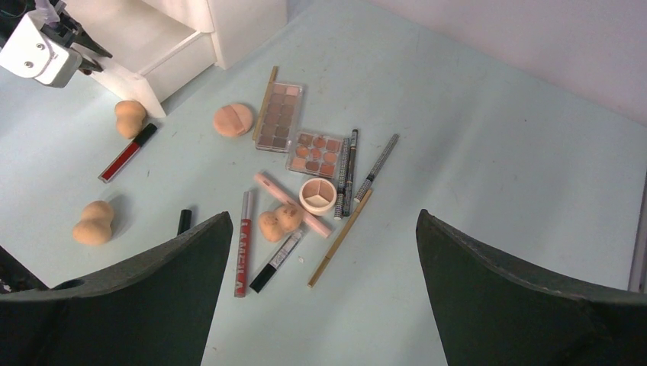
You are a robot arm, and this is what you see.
(1) Measure the width of the round compact seen at (317, 194) from the image. Answer in meters. Number only.
Solution: 0.050
(2) what depth is the makeup seen at (117, 164) at
Answer in meters. Number only.
Solution: 0.446
(3) What is the true 3D distance from the round compact seen at (317, 194) to the makeup seen at (117, 164), in meters? Number only.
Solution: 0.277
